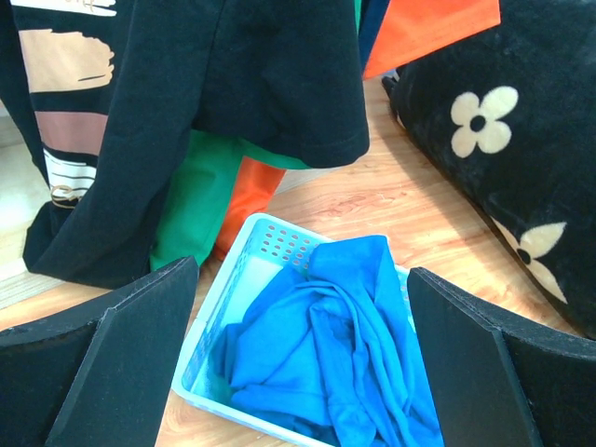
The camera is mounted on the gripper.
In this photo, of the surface at x=98, y=353 and the blue garment seen at x=325, y=345, the one closer to the camera is the surface at x=98, y=353.
The z-distance from the camera to the surface at x=243, y=142 is 313 millimetres.
distance from the blue garment seen at x=325, y=345 to the surface at x=525, y=74 is roughly 450 millimetres
Relative to the surface at x=345, y=304, the surface at x=525, y=74 is further back by 119 millimetres.
From the look of it, the surface at x=128, y=88 is 210 millimetres from the camera.
The distance of the surface at x=345, y=304 from the surface at x=128, y=88 is about 269 millimetres.
From the viewpoint of this photo, the surface at x=8, y=222 is 418 millimetres away.
Measured point to point, the surface at x=347, y=272 and the surface at x=8, y=222 are 395 millimetres apart.
